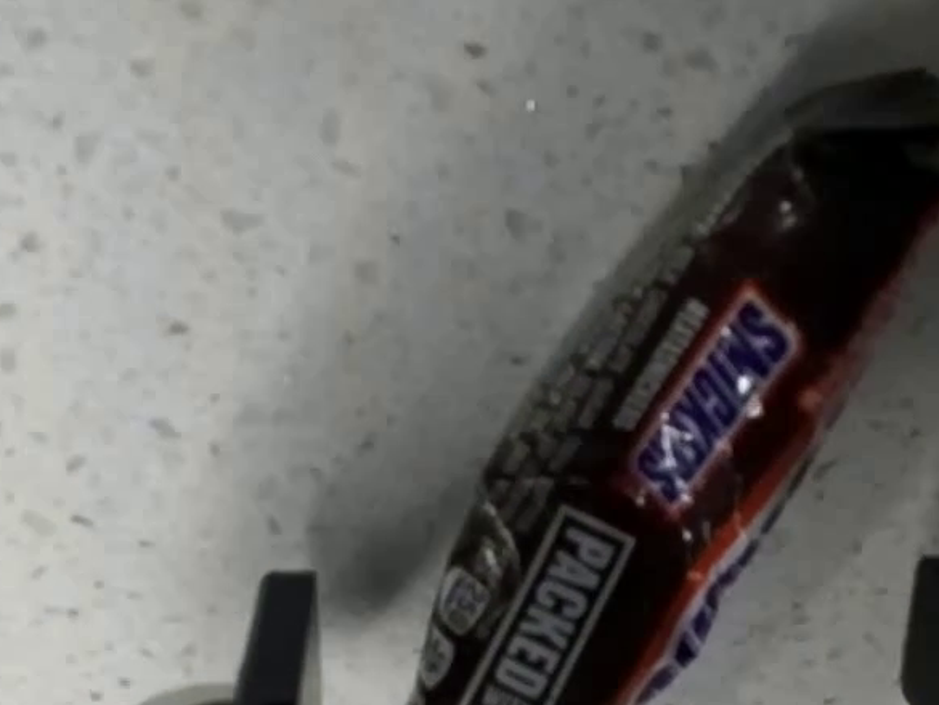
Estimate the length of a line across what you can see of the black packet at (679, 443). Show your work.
True span ≈ 3.1 cm
Edge pixels: (554, 370), (784, 505)
Span in pixels = √((784 - 554)² + (505 - 370)²) = 267 px
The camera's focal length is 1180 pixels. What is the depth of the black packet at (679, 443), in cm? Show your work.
Distance from the camera = focal length × true span / span in pixels = 1180 × 3.1 / 267 = 13.7 cm
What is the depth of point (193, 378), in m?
0.142
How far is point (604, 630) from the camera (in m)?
0.136
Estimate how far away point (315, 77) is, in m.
0.126
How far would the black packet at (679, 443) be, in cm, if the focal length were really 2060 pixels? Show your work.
Distance from the camera = focal length × true span / span in pixels = 2060 × 3.1 / 267 = 23.9 cm
